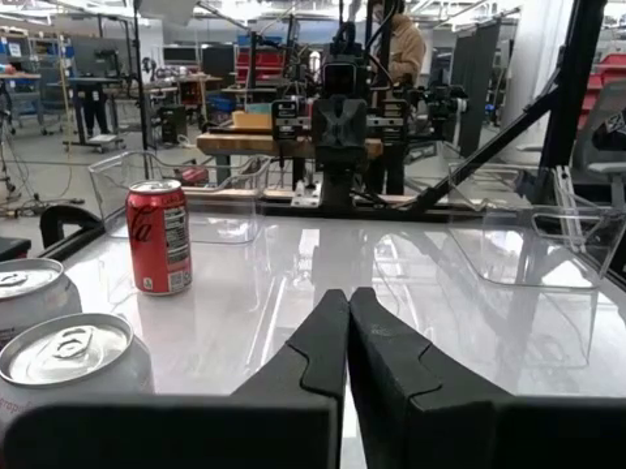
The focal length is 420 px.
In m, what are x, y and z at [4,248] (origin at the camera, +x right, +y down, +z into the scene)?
(-1.355, 0.060, 1.830)

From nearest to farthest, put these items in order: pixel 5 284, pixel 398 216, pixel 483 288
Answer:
pixel 5 284
pixel 483 288
pixel 398 216

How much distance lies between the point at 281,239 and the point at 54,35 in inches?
184.80

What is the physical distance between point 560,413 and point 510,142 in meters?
0.769

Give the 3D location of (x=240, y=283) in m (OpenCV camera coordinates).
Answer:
(-0.088, 0.060, 0.515)

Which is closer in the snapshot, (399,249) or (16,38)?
(399,249)

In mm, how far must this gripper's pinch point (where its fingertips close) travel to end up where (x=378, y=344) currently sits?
33

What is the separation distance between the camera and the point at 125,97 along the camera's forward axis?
4.374 m

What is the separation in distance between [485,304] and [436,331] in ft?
0.304

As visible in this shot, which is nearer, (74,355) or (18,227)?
(74,355)

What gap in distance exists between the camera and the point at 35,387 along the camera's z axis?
175 mm

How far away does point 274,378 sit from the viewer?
64 mm

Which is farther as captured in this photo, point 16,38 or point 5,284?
point 16,38

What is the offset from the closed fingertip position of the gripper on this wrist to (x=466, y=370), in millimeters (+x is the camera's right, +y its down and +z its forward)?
(15, 2, -43)

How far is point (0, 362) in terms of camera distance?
0.182 metres

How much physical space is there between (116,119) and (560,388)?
489.6 centimetres

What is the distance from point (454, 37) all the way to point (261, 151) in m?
3.147

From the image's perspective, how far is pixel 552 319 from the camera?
0.450 meters

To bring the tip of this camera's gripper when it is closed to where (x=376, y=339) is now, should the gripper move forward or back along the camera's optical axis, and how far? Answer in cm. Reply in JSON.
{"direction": "back", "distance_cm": 3.1}

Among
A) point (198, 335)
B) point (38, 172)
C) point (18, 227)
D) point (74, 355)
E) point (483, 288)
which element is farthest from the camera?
point (38, 172)

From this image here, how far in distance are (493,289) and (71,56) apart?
4.800 m

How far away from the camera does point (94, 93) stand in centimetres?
428.1

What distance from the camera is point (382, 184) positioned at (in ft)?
2.747

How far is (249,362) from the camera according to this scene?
372 millimetres

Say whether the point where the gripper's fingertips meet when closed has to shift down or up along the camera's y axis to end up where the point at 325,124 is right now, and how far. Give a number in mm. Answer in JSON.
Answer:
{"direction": "up", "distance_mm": 168}

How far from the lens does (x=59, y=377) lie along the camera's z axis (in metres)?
0.179

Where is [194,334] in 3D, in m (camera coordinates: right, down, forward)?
(-0.116, 0.098, 0.413)
